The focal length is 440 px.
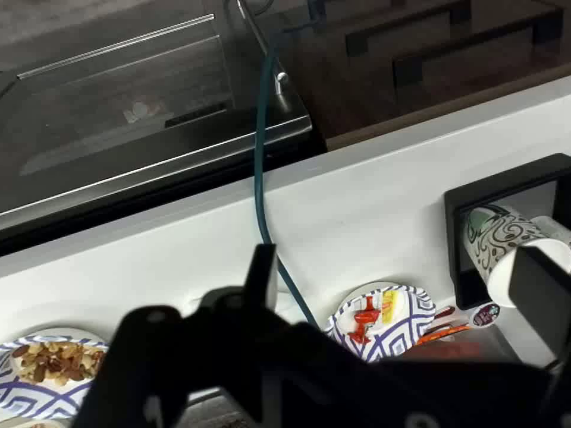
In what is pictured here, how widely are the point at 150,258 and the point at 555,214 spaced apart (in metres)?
0.49

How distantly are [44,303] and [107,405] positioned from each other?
459 millimetres

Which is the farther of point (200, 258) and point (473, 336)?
point (473, 336)

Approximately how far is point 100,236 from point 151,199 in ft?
0.20

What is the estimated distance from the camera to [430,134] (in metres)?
0.45

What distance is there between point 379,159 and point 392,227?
0.10 m

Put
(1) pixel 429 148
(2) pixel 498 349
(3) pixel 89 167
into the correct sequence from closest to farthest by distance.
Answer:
(1) pixel 429 148, (3) pixel 89 167, (2) pixel 498 349

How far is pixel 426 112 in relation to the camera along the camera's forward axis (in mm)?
475

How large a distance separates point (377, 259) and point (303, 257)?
9.6 centimetres

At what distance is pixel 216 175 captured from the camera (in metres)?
0.47

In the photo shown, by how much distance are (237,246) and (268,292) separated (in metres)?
0.36

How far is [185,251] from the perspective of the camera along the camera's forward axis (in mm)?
471

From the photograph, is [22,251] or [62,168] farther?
[62,168]

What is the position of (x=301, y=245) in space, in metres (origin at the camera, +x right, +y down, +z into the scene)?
(0.018, 0.036, 0.497)

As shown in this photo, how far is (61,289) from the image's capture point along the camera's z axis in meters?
0.47

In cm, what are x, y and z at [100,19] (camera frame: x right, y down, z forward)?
(-45.7, -48.2, 111.5)

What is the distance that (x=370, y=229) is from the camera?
1.650ft

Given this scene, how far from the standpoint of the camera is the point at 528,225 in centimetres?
42.1

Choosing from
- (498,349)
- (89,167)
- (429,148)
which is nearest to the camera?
(429,148)

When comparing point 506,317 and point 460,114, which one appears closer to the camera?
point 460,114

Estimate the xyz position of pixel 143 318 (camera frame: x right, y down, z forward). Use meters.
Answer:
(-0.034, 0.025, 0.107)

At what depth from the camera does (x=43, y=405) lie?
0.53 m

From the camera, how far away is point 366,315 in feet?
1.88
